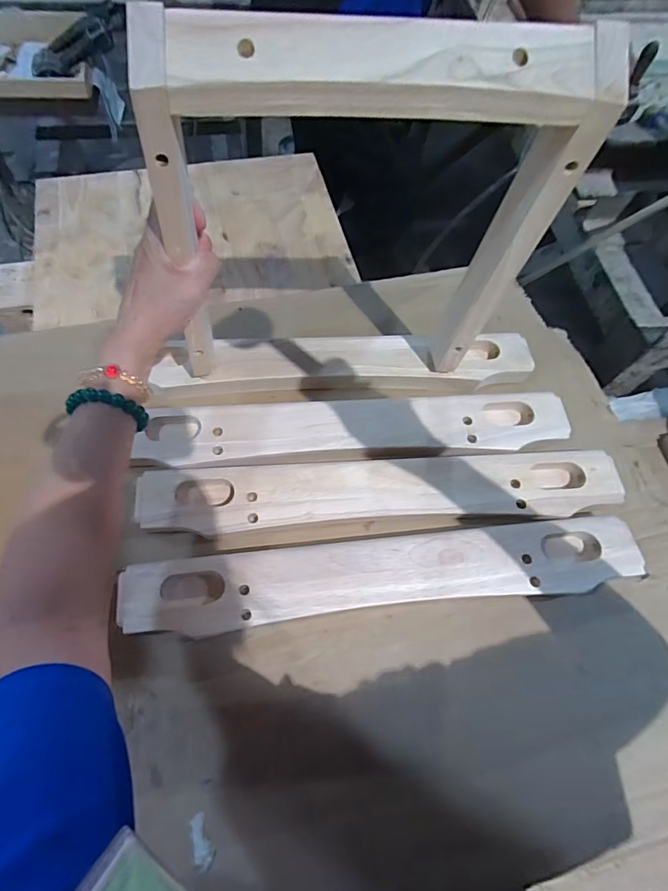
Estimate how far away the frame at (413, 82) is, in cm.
37.6
